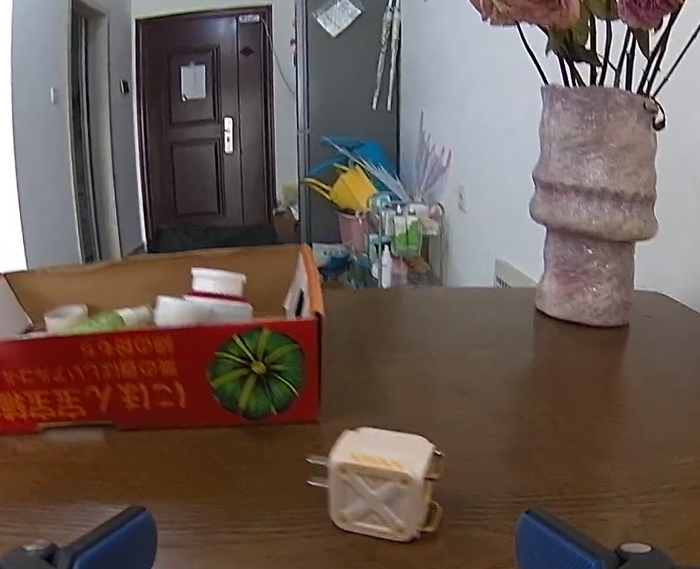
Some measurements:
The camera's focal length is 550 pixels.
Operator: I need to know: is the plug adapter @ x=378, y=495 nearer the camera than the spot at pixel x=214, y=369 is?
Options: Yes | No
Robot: Yes
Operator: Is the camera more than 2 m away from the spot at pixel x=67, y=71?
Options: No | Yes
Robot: Yes
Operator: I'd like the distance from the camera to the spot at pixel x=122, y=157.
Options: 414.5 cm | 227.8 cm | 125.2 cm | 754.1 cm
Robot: 414.5 cm
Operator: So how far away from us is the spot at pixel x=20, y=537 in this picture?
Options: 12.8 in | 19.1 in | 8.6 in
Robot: 8.6 in
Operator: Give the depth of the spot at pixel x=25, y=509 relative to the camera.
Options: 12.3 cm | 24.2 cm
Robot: 24.2 cm
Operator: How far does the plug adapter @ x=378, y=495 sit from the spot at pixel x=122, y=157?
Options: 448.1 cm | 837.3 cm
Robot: 448.1 cm
